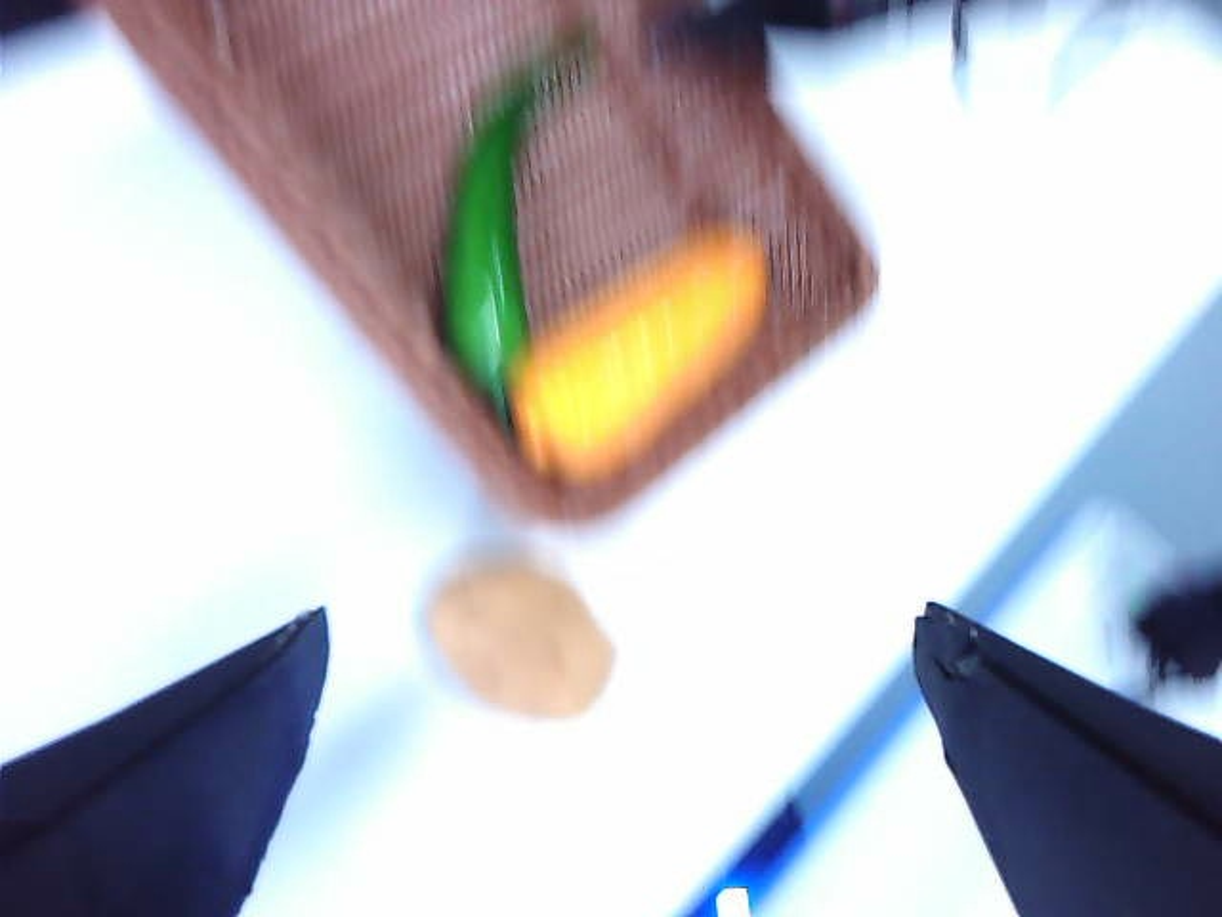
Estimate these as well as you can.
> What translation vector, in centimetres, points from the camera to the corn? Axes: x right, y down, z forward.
(0.7, -4.4, 36.3)
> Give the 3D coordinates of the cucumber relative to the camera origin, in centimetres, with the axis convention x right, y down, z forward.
(-5.7, -8.8, 36.3)
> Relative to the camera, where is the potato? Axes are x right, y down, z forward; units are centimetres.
(-4.6, 8.2, 38.9)
